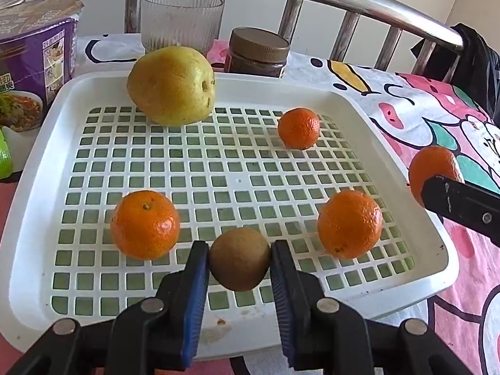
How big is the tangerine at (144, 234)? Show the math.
Real span ≈ 3.9 cm
Endpoints: (144, 190), (144, 260)
Span in the image = 260 - 190 = 70 px
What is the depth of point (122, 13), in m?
1.258
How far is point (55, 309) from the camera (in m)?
0.131
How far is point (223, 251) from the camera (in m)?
0.109
